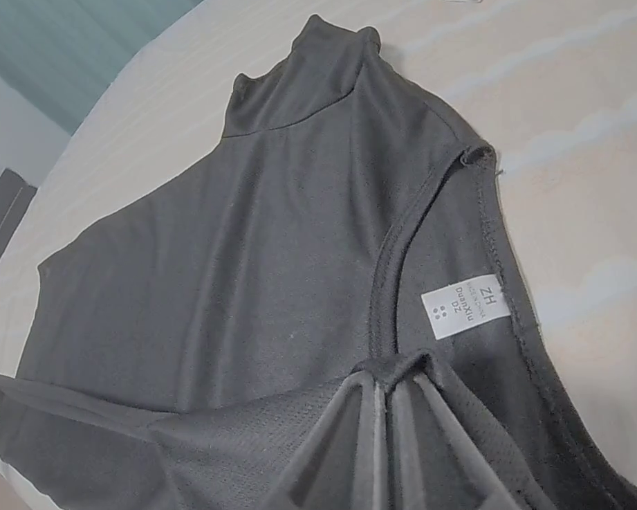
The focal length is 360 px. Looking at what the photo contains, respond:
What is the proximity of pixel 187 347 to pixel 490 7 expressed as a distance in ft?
1.099

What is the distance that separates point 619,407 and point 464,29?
26.4 centimetres

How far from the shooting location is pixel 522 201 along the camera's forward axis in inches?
5.89

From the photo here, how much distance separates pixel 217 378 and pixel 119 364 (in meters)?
0.114

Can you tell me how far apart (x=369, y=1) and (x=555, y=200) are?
32.9cm

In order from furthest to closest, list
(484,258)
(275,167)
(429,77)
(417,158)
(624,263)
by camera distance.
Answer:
(275,167)
(429,77)
(417,158)
(484,258)
(624,263)

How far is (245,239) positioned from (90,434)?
0.202m

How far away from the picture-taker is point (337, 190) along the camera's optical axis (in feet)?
0.719

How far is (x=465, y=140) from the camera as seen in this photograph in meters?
0.174

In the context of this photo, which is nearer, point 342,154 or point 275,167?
point 342,154

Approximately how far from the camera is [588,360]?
0.109 meters

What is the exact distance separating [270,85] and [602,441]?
364 mm

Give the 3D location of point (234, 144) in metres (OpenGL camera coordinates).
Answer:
(-0.078, 0.097, -0.315)

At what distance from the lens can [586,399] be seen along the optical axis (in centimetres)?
10.4

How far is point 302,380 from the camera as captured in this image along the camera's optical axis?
171 mm

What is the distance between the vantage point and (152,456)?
20.4cm

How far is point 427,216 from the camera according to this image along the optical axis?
6.85 inches

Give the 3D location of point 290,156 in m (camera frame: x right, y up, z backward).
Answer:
(-0.022, 0.072, -0.263)

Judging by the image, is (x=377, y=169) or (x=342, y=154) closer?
(x=377, y=169)

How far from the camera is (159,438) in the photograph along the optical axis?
19.6 cm

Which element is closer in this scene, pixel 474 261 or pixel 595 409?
pixel 595 409

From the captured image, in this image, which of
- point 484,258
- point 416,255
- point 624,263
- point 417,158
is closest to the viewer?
point 624,263

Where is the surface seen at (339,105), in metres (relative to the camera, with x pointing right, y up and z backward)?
(0.014, 0.112, -0.256)
